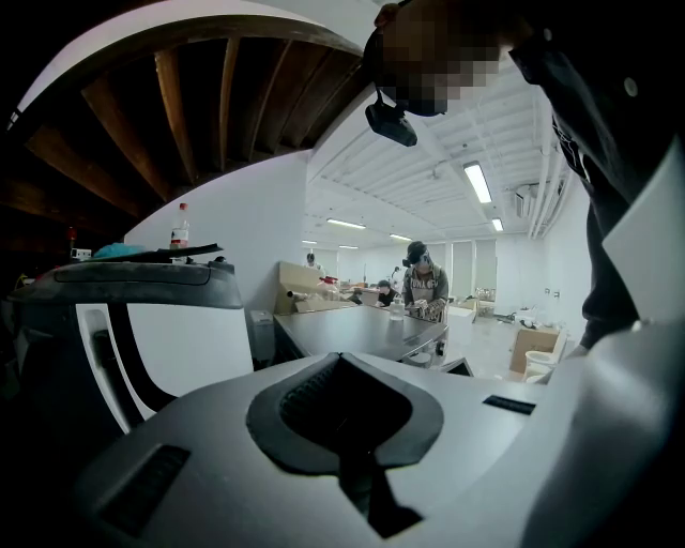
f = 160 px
point (323, 142) depth (from camera)	1.39 m
depth reading for point (325, 303)	1.08 m
sensor-to-point (443, 199) distance	2.80 m
nearer item, point (462, 270) vs point (285, 183)	point (285, 183)
